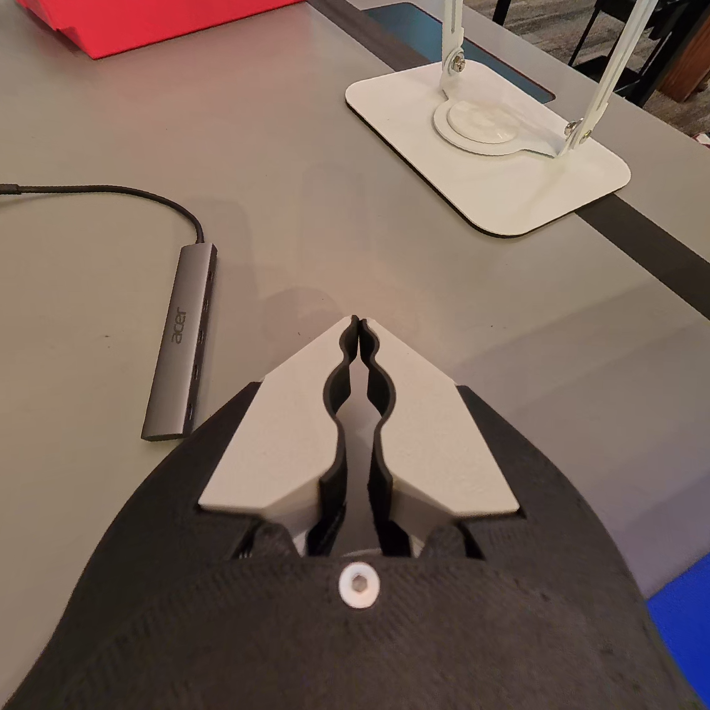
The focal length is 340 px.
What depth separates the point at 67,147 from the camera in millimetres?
263

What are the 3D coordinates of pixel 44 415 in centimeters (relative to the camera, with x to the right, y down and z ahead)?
(-15.3, 3.0, 16.8)

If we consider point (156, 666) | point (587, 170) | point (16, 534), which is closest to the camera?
point (156, 666)

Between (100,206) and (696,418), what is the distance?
393mm

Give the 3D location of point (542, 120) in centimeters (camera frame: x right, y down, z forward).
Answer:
(17.2, -21.5, 30.6)

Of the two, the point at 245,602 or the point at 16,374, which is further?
the point at 16,374

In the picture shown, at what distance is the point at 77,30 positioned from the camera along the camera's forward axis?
0.986 ft

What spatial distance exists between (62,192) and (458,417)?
0.307m

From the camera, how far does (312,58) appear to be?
0.348 meters

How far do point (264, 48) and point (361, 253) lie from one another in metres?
0.299

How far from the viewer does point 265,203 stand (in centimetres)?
24.5

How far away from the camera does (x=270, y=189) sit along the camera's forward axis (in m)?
0.252

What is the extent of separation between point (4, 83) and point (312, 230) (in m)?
0.322

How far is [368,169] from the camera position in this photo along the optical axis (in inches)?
10.58

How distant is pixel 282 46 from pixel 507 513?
47.3cm

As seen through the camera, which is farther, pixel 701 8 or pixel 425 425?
pixel 701 8

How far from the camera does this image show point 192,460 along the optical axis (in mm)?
73

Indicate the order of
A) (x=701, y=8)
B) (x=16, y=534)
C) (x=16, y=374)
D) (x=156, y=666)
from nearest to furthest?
(x=156, y=666)
(x=16, y=534)
(x=16, y=374)
(x=701, y=8)

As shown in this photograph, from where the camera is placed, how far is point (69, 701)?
3.9cm

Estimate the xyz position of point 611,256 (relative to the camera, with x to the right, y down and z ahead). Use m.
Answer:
(0.183, -0.069, 0.236)

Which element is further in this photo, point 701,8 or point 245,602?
point 701,8

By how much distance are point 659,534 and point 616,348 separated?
0.100m

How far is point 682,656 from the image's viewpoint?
100 millimetres
